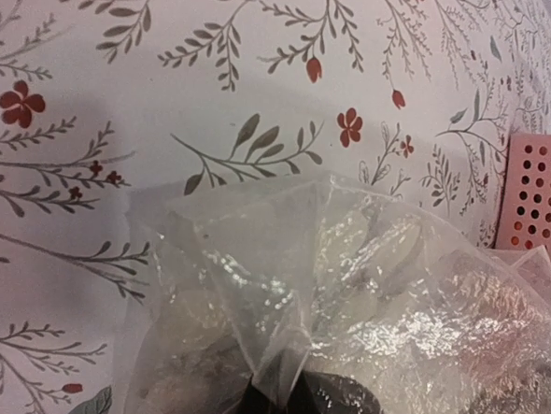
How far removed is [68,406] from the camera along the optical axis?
9.2 centimetres

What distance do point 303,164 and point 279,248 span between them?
3.5cm

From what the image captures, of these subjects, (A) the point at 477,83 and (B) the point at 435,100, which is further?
(A) the point at 477,83

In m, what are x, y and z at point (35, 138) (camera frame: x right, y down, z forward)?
(-0.072, -0.020, 0.075)

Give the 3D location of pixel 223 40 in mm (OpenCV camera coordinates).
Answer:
(-18, -58, 99)

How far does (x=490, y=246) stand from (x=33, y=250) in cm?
34.7

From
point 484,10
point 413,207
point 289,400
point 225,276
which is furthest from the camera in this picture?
point 484,10

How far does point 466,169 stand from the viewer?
20.6cm

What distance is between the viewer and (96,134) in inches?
3.36

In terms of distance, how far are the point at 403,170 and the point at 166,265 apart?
0.13m

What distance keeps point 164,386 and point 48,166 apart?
0.301ft

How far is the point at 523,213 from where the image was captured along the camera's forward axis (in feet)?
0.79

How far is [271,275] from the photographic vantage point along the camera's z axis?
12.1 cm

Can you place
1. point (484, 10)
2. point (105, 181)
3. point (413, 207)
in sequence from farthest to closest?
point (484, 10)
point (413, 207)
point (105, 181)

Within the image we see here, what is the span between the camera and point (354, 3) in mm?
124

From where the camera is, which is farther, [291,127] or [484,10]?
[484,10]

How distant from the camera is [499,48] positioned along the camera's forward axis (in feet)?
0.71

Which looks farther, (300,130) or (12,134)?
(300,130)

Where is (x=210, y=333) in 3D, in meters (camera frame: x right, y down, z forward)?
(-0.024, 0.047, 0.112)

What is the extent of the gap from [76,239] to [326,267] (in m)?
0.10

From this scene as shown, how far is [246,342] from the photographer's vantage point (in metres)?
0.11

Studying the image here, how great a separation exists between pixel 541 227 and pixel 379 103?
0.722 ft

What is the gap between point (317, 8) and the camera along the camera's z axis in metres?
0.12
